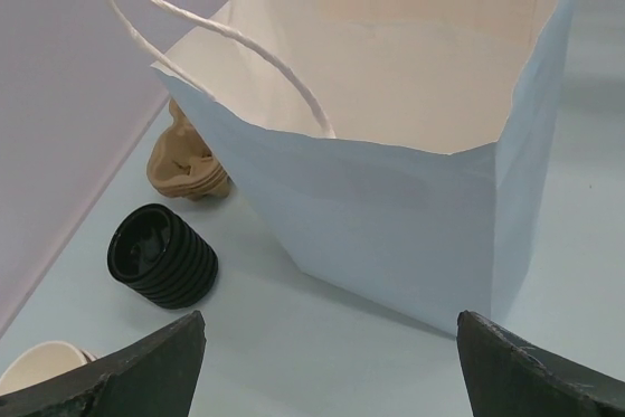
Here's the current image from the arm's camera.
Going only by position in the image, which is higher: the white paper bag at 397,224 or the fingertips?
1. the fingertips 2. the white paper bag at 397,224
2.
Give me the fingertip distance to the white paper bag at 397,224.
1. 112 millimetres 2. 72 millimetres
1.
